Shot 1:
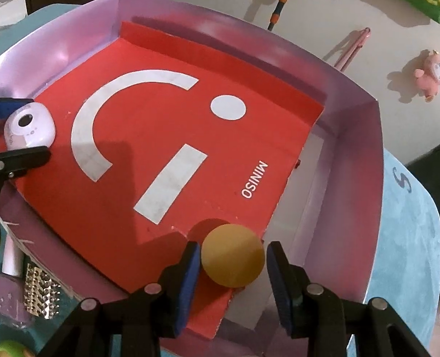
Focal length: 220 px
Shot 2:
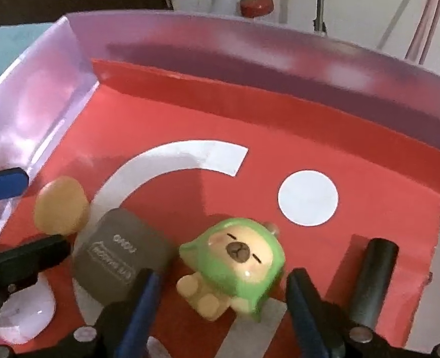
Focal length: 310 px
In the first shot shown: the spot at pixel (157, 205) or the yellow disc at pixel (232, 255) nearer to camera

The yellow disc at pixel (232, 255)

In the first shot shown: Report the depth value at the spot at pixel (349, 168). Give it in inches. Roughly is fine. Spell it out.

Six inches

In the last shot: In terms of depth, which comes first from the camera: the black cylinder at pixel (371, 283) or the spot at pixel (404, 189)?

The black cylinder at pixel (371, 283)

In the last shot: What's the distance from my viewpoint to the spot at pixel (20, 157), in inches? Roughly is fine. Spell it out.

Eight inches

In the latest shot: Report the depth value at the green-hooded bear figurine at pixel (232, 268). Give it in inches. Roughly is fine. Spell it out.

Five inches

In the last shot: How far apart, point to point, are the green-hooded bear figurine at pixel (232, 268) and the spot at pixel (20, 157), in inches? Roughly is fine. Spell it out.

Seven inches

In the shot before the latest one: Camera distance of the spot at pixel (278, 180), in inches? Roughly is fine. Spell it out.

Seven inches

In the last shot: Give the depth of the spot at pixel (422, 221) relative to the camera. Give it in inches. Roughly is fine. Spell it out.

Five inches

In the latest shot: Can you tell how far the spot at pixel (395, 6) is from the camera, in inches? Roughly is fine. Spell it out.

Thirty-two inches

